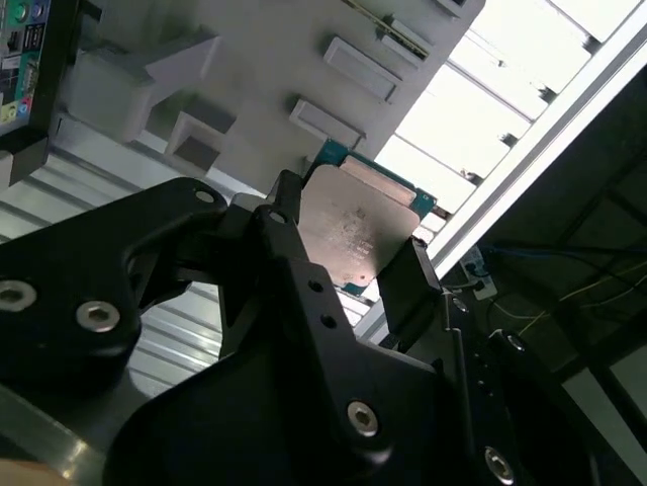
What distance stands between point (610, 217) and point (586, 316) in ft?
1.44

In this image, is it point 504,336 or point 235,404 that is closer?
point 235,404

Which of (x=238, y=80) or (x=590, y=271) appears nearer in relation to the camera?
(x=238, y=80)

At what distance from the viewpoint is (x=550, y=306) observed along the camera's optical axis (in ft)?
4.66

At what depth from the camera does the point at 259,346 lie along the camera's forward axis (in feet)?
0.25

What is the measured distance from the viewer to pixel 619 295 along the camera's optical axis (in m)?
1.40

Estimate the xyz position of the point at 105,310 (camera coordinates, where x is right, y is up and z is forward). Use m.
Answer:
(-0.034, -0.011, 0.062)

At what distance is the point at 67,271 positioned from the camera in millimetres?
65

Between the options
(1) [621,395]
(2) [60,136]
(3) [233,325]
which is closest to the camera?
(3) [233,325]

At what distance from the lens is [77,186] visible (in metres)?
0.35

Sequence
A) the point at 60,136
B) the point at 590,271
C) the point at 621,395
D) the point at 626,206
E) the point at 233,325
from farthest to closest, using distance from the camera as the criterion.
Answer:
1. the point at 590,271
2. the point at 626,206
3. the point at 621,395
4. the point at 60,136
5. the point at 233,325

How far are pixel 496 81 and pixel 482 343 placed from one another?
25.7cm

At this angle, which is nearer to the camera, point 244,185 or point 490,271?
point 244,185

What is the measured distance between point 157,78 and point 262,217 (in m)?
0.14

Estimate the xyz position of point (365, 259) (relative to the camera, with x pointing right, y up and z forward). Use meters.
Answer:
(0.016, -0.007, 0.150)

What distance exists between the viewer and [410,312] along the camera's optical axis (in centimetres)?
13.0

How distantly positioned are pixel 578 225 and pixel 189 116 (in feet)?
4.33

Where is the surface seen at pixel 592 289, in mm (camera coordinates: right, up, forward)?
(952, -169, 1392)

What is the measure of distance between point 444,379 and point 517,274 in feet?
4.68

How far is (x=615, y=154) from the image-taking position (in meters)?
1.13

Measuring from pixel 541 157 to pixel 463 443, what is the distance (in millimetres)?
311

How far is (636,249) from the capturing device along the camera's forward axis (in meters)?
1.29

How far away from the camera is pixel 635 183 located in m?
1.17
